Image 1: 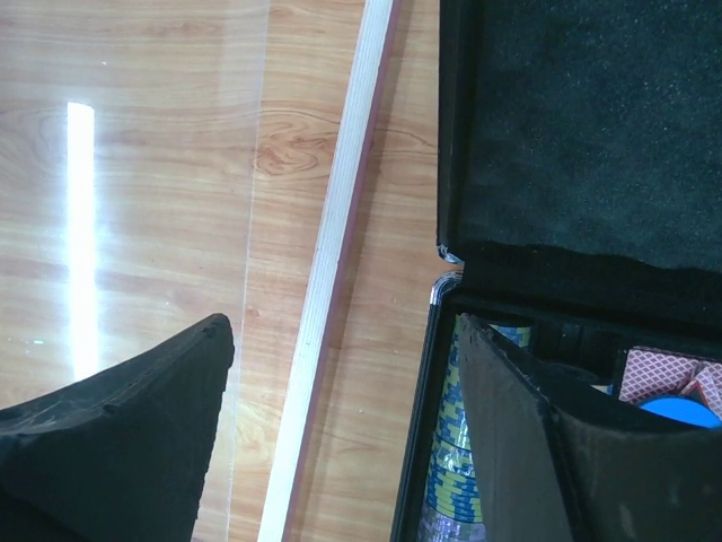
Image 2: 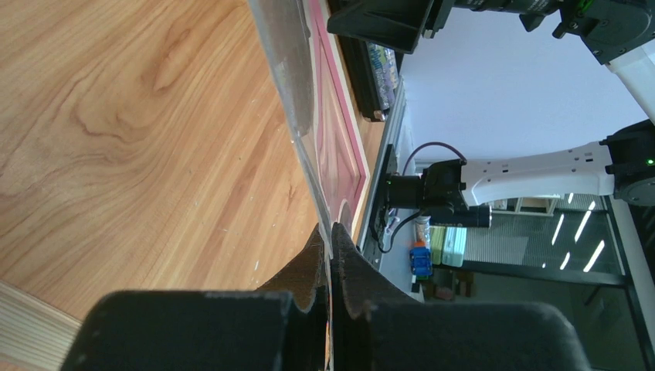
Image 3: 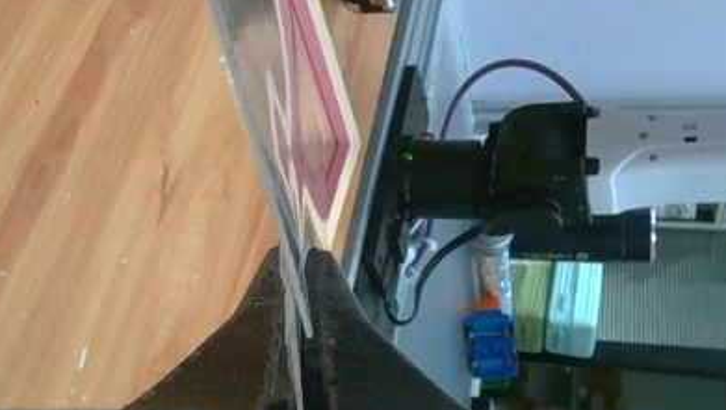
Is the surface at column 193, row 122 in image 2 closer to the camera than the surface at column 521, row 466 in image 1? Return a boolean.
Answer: false
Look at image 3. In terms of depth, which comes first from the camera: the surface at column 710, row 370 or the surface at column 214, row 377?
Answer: surface at column 214, row 377
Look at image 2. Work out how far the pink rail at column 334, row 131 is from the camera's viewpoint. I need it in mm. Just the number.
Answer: 379
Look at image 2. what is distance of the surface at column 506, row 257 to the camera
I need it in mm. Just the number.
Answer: 4147
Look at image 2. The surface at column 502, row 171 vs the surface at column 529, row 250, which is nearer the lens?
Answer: surface at column 502, row 171
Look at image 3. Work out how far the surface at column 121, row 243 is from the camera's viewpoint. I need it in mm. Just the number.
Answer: 281
